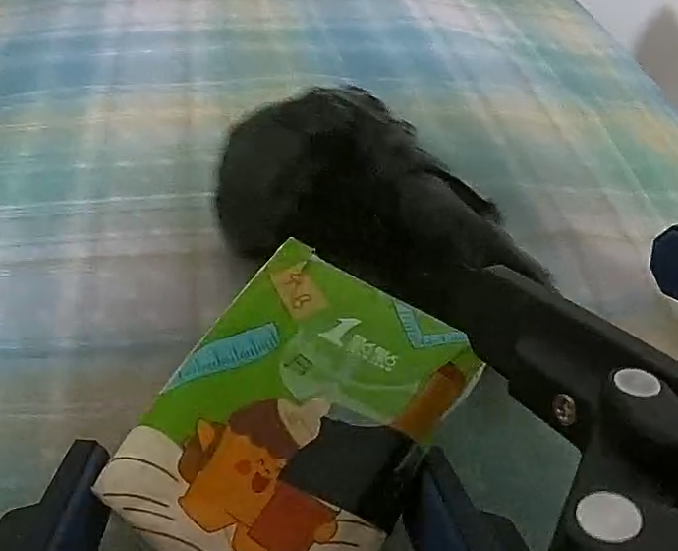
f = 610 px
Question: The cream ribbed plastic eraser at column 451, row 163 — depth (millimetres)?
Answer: This image doesn't seem to have a cream ribbed plastic eraser in it.

Question: Give the depth of the green tissue pack at column 274, row 466 relative to the camera. In millimetres, please.
Answer: It's about 103 mm away.

